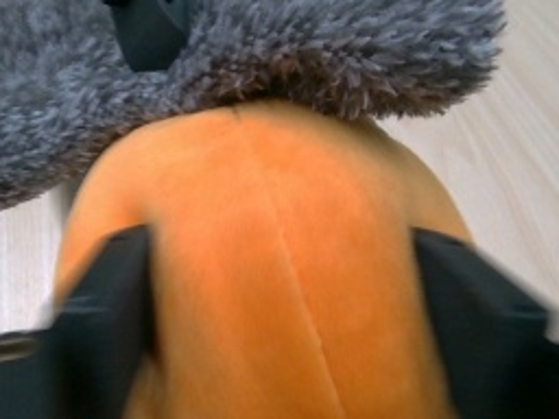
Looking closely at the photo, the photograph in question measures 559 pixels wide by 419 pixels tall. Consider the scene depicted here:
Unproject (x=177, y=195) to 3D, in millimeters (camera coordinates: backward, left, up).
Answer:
(-83, 18, 3)

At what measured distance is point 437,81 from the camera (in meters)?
0.101

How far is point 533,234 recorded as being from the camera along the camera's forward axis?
23.1 cm

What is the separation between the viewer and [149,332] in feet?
0.261

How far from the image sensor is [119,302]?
65 millimetres

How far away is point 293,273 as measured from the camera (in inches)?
3.00

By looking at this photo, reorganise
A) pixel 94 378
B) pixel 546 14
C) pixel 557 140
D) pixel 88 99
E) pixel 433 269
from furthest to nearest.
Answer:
pixel 546 14 → pixel 557 140 → pixel 88 99 → pixel 433 269 → pixel 94 378

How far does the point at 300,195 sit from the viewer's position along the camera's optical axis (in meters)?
0.081

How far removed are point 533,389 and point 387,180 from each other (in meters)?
0.042

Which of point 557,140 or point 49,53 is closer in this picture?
point 49,53

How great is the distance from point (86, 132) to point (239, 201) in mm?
56

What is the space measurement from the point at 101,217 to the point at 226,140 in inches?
1.24

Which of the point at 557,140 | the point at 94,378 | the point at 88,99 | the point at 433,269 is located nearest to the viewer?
the point at 94,378

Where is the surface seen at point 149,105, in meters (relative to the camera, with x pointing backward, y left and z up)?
(-0.110, 0.031, 0.024)

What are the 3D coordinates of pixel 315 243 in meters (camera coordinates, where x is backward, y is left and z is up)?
(-0.079, -0.006, -0.006)

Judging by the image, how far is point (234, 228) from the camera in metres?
0.078

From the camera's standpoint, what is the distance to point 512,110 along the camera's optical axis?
27.6 centimetres

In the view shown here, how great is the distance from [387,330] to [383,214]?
2.0cm

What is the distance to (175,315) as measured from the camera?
0.252 ft

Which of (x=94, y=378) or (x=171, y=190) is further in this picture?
(x=171, y=190)

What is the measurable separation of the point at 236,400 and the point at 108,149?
0.073 meters

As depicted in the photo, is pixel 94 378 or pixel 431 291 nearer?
pixel 94 378
